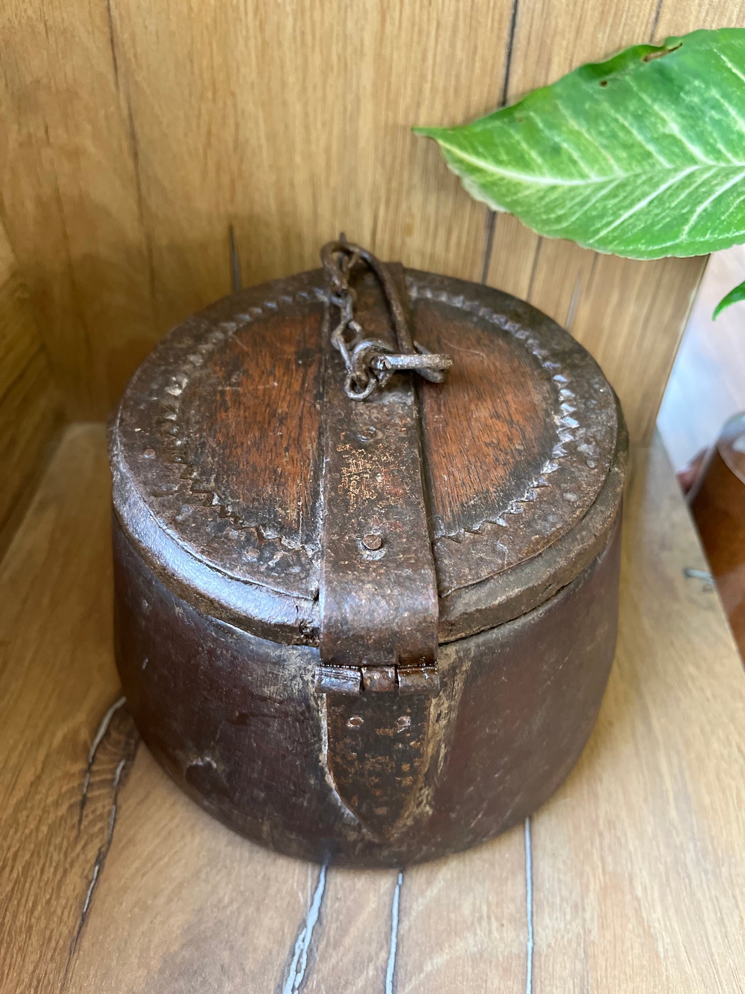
**Is the wooden box lid small enough across to fit a 32 cm opening? Write 1 for yes and 0 for no.**
1

**Kindly provide the distance between the wooden box lid at (268, 454) and the metal hinge at (377, 680).**
10.2 cm

**Let me know the depth of the wooden box lid.**
42.6 cm

